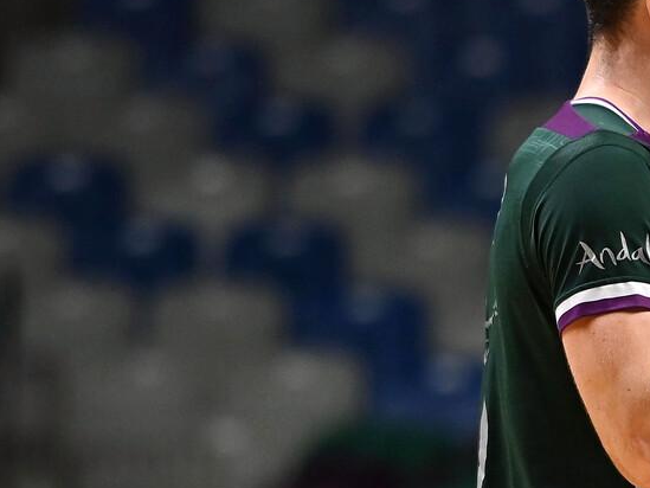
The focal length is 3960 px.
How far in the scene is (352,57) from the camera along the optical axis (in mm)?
19230

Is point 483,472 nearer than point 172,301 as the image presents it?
Yes

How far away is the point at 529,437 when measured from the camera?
5.83 meters

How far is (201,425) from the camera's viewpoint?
15839 mm

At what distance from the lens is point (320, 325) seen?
16.9 m

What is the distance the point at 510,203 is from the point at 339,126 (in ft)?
41.7

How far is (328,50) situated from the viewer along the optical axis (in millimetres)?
19436

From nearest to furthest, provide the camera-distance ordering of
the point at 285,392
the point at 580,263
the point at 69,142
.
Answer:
the point at 580,263
the point at 285,392
the point at 69,142

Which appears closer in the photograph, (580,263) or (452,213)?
(580,263)

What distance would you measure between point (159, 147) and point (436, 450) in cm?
420

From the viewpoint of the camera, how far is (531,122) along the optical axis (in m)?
17.2

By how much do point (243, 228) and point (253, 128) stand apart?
1406 mm

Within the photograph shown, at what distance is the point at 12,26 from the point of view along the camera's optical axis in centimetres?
2124

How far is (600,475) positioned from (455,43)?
43.3 feet

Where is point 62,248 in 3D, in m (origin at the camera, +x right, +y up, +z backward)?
(-1.21, -0.02, -18.21)

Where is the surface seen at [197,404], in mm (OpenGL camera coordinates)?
(-527, -661, -16348)

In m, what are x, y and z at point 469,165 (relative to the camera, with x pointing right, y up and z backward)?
(0.64, 0.35, -17.56)

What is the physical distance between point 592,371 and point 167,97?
14086 millimetres

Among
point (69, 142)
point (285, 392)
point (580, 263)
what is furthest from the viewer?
point (69, 142)

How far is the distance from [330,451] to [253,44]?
477 cm

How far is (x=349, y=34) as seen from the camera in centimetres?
1967

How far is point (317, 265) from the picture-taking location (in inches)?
682

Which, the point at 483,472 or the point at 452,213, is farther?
the point at 452,213
